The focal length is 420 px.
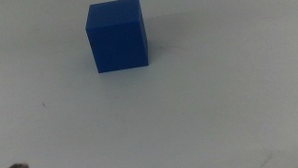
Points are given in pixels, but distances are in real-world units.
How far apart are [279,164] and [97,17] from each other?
0.712 ft

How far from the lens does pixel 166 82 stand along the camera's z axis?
393mm

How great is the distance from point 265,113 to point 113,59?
0.510ft

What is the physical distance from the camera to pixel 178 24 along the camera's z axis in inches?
18.82

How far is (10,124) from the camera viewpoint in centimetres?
38.0

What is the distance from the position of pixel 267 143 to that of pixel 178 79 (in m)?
0.11

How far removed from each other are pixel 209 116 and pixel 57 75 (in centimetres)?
17.3

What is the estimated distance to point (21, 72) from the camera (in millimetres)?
449

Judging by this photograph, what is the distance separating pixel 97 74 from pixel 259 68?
0.16 m

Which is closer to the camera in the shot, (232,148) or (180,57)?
(232,148)

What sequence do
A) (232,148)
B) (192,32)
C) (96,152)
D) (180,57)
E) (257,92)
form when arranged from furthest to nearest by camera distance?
(192,32) → (180,57) → (257,92) → (96,152) → (232,148)

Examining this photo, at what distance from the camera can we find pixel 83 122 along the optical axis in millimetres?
366

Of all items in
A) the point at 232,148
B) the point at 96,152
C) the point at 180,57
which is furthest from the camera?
the point at 180,57

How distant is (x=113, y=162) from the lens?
32.1 centimetres

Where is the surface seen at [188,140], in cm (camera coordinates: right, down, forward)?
(3.1, 4.3, 32.6)

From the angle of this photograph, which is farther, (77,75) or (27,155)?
(77,75)

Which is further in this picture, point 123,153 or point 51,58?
point 51,58

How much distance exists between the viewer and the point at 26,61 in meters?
0.47

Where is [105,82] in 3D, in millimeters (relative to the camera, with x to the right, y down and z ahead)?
(-42, -1, 410)

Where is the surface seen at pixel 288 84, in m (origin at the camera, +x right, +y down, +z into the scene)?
(0.118, 0.000, 0.361)

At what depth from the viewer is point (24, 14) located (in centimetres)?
57.4

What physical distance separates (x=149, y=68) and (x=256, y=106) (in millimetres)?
117

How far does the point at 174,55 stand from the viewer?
0.43 metres
